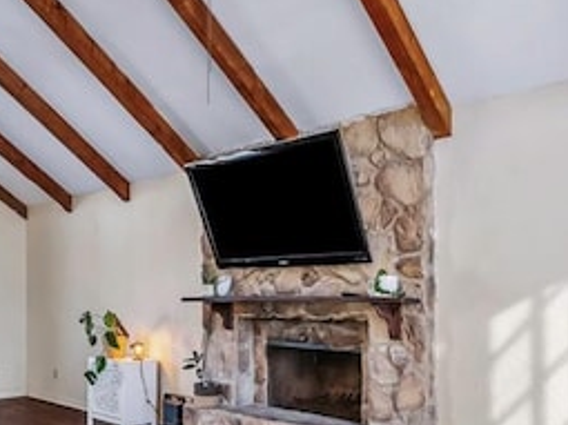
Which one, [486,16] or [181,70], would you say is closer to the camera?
[486,16]

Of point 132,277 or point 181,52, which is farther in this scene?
point 132,277

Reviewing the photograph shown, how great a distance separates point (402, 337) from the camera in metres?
4.50

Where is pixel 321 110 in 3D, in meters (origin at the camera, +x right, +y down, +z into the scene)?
(0.28, -0.78, 5.05)

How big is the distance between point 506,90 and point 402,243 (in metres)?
1.21

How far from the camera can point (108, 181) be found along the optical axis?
6.82m

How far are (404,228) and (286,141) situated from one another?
1.13m

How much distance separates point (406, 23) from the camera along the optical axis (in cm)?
405

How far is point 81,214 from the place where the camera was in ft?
25.2

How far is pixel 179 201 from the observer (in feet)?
21.3

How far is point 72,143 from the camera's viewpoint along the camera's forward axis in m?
6.32

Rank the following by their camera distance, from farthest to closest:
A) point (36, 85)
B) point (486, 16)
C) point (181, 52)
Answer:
point (36, 85), point (181, 52), point (486, 16)

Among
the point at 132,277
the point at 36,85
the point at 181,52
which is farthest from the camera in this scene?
the point at 132,277

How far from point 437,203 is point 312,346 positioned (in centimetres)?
157

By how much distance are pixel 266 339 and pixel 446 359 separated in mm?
1761

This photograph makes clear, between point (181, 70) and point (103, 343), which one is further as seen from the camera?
point (103, 343)

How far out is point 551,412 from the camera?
3.84m

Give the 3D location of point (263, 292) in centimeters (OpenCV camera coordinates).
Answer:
(-20, 75, 549)

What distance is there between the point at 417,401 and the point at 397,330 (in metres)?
0.52

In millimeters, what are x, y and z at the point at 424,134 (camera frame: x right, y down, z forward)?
(968, -519, 4555)

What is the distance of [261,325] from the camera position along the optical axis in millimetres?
5533

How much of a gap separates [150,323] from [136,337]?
0.28 meters

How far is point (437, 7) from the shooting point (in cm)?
396
